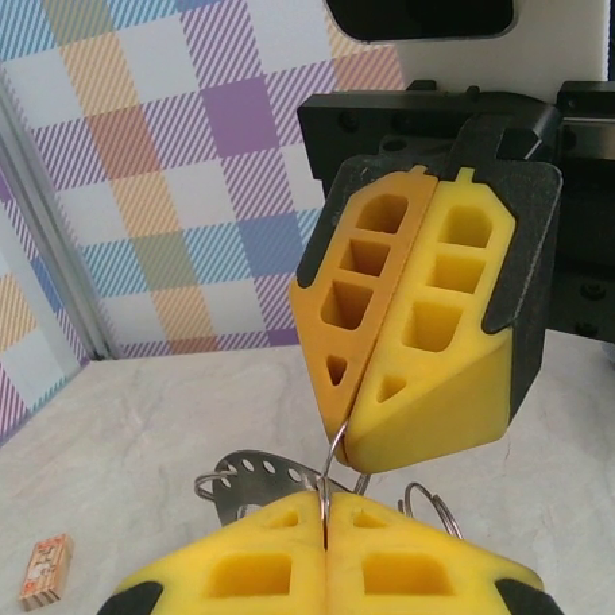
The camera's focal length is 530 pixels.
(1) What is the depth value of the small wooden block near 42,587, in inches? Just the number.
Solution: 16.3
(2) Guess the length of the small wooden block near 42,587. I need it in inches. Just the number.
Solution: 2.4
